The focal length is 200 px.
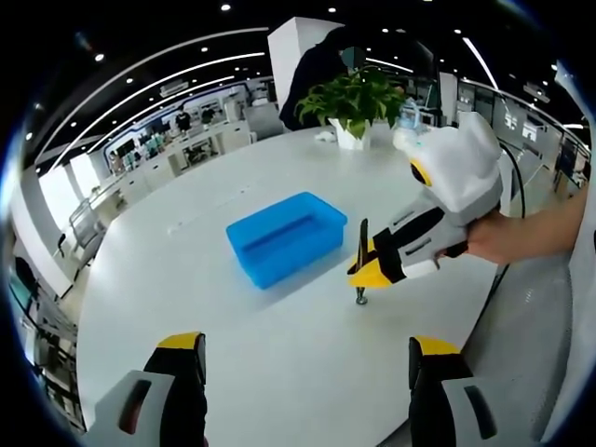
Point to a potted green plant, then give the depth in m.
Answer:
[359, 97], 0.468 m

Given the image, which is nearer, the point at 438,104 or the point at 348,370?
the point at 348,370

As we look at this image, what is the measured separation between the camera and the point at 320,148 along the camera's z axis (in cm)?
72.8

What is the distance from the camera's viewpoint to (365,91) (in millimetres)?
477

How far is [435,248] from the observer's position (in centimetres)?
13.9

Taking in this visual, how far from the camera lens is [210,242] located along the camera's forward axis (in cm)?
38.1

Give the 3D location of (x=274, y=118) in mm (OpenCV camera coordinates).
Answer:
(-424, -1511, 2066)

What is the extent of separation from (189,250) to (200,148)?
4.10 metres

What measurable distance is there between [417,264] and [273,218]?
10.58 inches

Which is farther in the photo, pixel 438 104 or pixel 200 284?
pixel 438 104

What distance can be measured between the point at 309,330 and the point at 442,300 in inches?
7.53

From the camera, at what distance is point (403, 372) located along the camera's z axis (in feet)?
0.55

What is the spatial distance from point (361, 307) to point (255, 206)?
340 millimetres

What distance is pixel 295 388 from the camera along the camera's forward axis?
175mm

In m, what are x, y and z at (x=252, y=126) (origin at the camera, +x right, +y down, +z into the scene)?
(-0.668, -1.377, 2.001)

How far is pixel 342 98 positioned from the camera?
511mm

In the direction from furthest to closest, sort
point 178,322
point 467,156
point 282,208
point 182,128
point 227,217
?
point 182,128 > point 227,217 > point 282,208 > point 178,322 > point 467,156

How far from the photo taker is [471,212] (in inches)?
4.31
